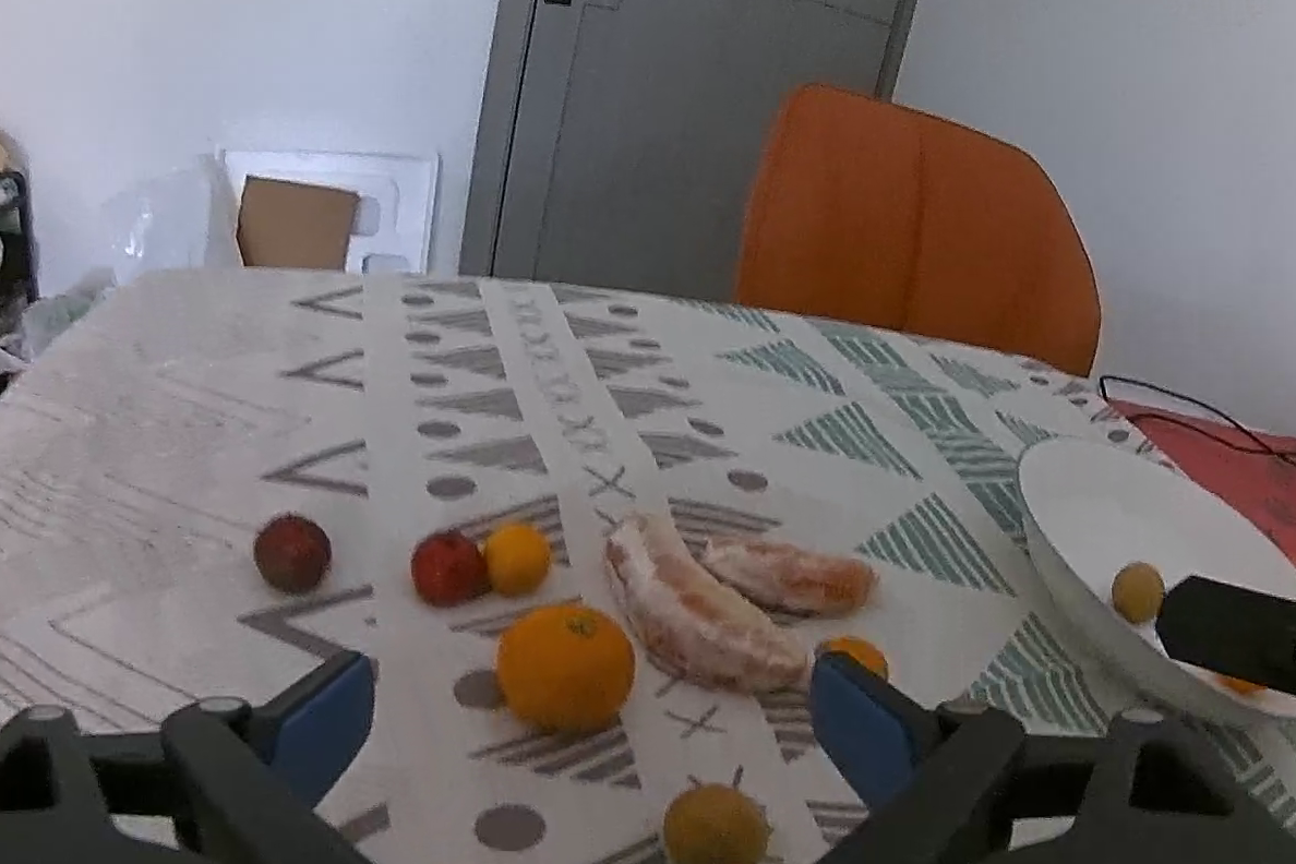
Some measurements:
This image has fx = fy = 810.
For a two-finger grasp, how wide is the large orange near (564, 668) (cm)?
For the large orange near (564, 668), the width is 3.9 centimeters.
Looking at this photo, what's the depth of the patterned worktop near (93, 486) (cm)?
The distance between the lens and the patterned worktop near (93, 486) is 26.5 centimeters.
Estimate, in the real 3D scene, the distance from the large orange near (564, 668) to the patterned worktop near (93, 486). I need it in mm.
Measured in 3D, the distance from the large orange near (564, 668) to the patterned worktop near (93, 486) is 195 millimeters.
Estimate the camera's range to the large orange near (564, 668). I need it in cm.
The estimated depth of the large orange near (564, 668) from the camera is 21.2 centimeters.
